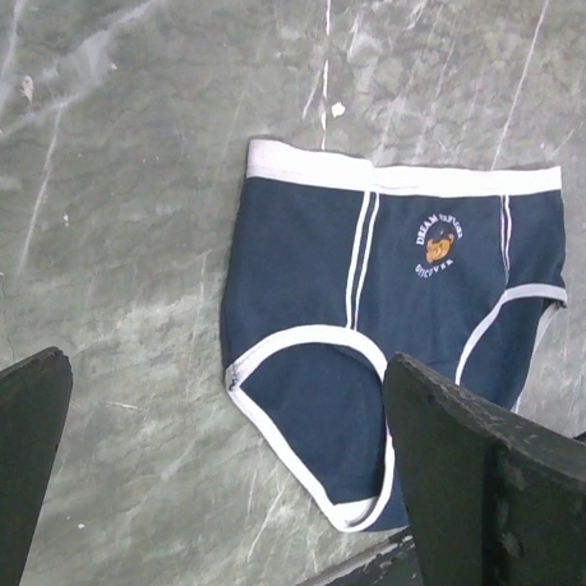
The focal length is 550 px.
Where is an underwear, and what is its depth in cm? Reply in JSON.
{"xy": [400, 258], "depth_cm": 29.9}
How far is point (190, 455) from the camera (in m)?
0.247
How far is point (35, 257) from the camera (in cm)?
19.3
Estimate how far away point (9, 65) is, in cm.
17.9
